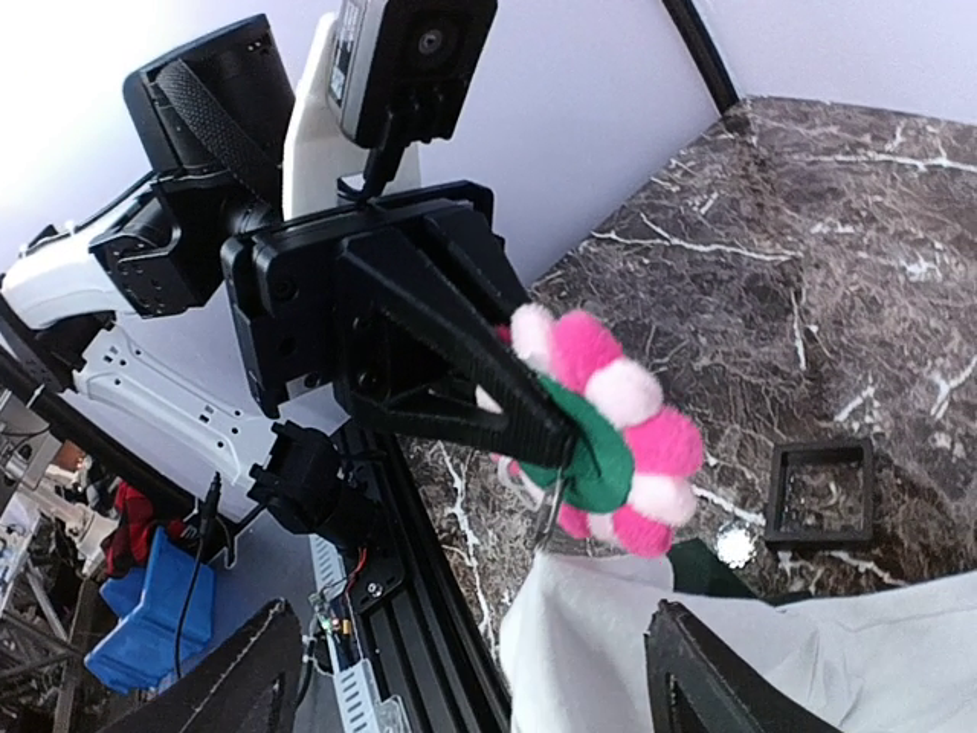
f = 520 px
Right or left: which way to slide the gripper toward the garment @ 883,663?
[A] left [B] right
[B]

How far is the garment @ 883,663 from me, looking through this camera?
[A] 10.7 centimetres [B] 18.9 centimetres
[B]

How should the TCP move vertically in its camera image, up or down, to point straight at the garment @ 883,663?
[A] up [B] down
[B]

